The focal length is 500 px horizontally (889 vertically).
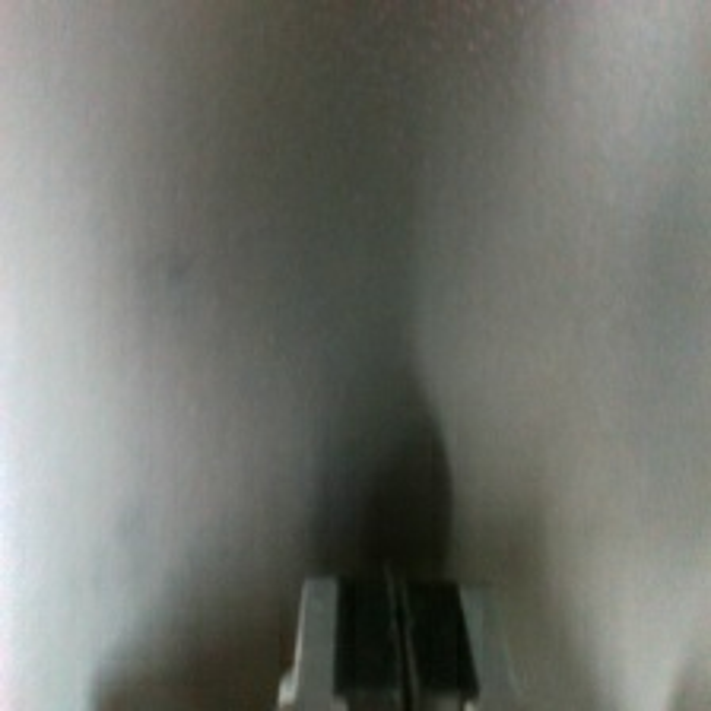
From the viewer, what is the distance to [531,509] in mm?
103

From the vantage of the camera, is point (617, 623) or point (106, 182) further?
point (617, 623)

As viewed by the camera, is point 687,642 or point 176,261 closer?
point 176,261

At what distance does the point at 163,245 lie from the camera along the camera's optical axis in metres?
0.088

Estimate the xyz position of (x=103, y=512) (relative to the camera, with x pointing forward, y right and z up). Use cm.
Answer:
(9.9, -5.0, -1.8)

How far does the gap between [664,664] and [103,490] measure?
12.2cm

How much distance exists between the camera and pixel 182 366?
0.305 ft

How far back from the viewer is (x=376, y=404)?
0.317 feet

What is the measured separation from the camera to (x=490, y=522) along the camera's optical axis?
10.3 cm

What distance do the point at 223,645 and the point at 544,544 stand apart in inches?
2.70

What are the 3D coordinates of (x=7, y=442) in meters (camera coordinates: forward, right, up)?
(0.094, -0.066, -0.010)

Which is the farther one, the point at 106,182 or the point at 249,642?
the point at 249,642

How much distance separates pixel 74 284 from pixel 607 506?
0.345 ft

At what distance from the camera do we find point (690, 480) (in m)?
0.103

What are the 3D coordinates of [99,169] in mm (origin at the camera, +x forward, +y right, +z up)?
(85, -44, 17)

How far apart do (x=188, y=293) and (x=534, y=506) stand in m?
0.072

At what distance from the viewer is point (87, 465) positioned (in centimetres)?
9.6

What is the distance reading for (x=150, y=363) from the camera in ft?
0.303

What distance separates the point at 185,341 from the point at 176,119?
22mm

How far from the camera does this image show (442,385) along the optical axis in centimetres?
9.6

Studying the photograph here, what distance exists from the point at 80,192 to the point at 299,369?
0.134ft
